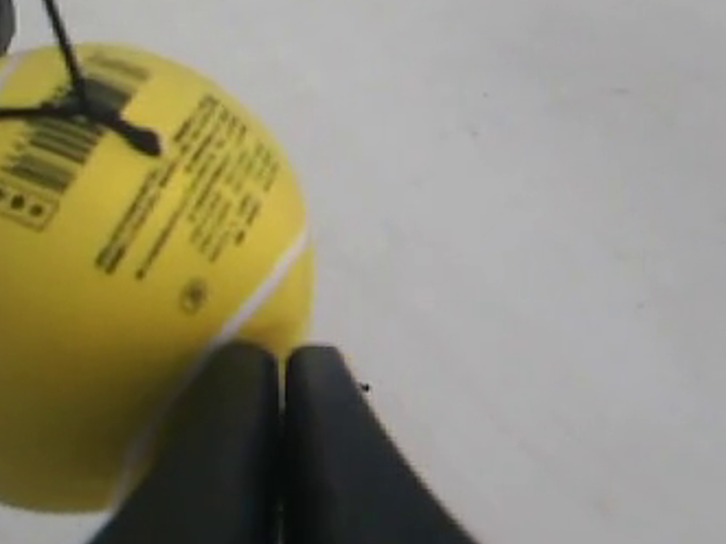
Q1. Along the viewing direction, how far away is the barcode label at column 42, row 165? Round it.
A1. 5 inches

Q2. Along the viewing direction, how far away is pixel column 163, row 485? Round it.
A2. 3 inches

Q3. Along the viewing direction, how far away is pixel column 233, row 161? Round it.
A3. 5 inches

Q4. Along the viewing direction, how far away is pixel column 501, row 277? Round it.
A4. 15 inches

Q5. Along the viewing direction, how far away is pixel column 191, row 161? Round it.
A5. 5 inches

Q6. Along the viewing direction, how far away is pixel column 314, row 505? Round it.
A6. 3 inches

